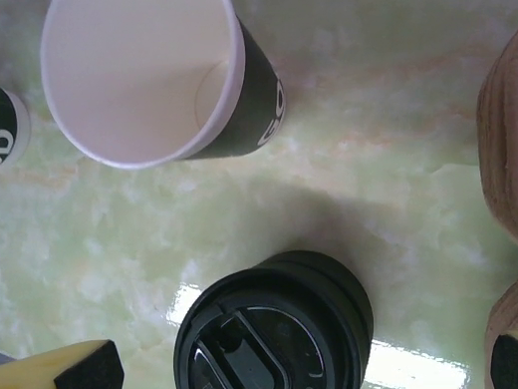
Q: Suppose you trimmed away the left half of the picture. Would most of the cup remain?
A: no
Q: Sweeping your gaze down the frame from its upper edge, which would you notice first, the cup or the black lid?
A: the cup
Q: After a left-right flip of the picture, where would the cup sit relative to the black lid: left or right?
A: right
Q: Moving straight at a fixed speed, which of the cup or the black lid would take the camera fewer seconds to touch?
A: the black lid
